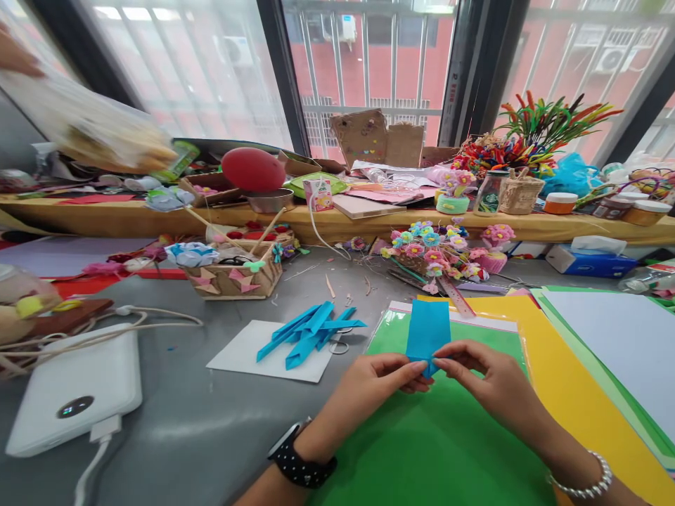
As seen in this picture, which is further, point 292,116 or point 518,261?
point 292,116

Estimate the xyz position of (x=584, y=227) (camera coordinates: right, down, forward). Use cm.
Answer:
(55.3, -7.8, 37.5)

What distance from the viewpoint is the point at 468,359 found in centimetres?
21.7

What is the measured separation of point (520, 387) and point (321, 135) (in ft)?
4.168

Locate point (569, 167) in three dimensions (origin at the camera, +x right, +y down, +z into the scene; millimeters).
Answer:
(602, -305, 440)

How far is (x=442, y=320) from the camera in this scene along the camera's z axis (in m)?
0.242

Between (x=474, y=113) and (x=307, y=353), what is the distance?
1126 millimetres

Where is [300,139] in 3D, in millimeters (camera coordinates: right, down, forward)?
(-146, -637, 1007)

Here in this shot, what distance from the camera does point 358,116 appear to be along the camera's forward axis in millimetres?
886

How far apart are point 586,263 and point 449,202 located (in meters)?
0.365

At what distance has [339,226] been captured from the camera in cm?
54.3

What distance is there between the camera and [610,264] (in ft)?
1.164

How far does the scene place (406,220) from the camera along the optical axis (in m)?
0.460

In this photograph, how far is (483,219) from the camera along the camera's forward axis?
17.28 inches

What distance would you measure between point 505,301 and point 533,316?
5.1cm

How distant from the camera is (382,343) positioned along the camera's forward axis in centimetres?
32.9

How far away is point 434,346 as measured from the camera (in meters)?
0.232

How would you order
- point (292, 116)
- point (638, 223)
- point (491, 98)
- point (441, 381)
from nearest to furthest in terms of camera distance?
point (441, 381), point (638, 223), point (491, 98), point (292, 116)

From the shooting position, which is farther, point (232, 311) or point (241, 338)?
point (232, 311)

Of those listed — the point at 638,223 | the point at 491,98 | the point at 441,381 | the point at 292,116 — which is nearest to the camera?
the point at 441,381

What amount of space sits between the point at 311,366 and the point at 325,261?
0.289 metres

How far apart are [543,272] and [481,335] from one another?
0.314 m

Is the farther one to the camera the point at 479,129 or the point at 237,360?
the point at 479,129
